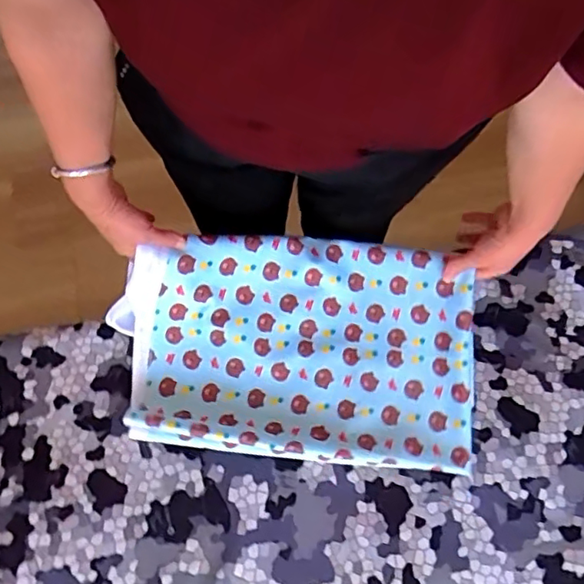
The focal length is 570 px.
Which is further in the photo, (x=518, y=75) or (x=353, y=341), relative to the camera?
(x=353, y=341)

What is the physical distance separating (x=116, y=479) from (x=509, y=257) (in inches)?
19.50

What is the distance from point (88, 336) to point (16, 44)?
37.6cm

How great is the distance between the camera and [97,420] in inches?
26.10

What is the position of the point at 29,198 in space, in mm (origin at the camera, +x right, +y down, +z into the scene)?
(-601, -214, 1301)

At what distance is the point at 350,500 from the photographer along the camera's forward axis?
0.628 metres

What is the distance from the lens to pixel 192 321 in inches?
26.21

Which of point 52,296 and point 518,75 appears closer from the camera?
point 518,75

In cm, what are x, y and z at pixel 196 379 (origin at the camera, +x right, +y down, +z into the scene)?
(-11.3, 10.3, 66.8)

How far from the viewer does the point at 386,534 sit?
619 mm

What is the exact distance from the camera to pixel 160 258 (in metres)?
0.618

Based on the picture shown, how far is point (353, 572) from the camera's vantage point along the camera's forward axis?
606 mm

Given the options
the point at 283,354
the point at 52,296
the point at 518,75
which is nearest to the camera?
the point at 518,75

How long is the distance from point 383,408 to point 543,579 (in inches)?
9.60

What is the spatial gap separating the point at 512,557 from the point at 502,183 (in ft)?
3.538

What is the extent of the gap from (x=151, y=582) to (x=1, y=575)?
0.156m

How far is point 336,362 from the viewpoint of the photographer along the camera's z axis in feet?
2.192

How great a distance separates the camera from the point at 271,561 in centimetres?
60.6

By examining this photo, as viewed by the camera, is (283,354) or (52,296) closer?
(283,354)

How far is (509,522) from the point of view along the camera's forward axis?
0.626 m

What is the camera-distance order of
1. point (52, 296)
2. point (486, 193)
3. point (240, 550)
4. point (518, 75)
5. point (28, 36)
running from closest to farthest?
1. point (518, 75)
2. point (28, 36)
3. point (240, 550)
4. point (52, 296)
5. point (486, 193)

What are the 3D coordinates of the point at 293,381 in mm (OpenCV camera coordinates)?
(2, 105, 666)

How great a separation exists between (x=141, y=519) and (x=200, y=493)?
69 mm
